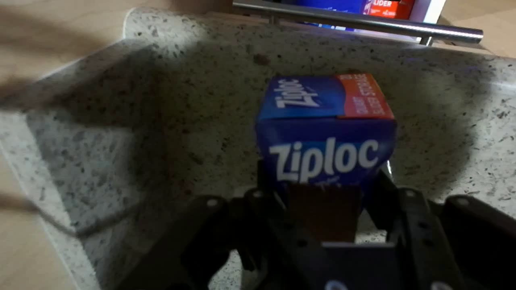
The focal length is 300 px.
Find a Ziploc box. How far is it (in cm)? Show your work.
Location: (327, 122)
Edge pixels: (255, 130), (396, 128)
Size in the image = sqrt((396 - 255)**2 + (130 - 128)**2) = 141 px
Actual size ~ 6.0 cm
Distance from the camera = focal length * actual size / size in the image = 300 * 6.0 / 141 = 12.8 cm
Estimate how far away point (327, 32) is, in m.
0.196
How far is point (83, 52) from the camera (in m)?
0.167
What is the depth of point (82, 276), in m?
0.185
